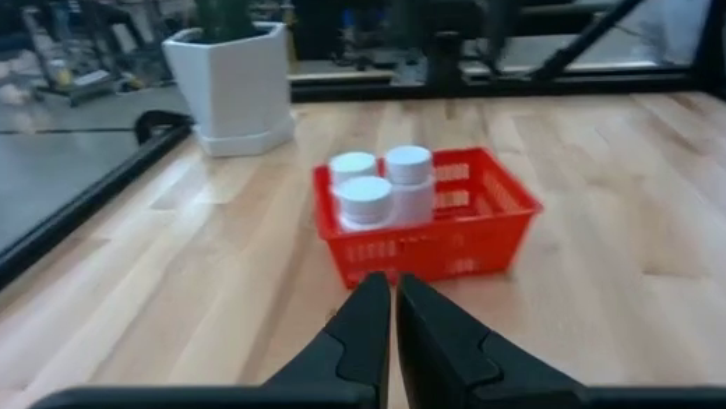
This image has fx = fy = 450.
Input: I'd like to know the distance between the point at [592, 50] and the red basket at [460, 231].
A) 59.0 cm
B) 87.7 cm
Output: A
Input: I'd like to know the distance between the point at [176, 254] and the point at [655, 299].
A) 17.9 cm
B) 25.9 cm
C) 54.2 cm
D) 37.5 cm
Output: D
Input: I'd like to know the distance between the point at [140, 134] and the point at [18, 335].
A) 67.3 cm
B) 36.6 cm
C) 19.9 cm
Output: B
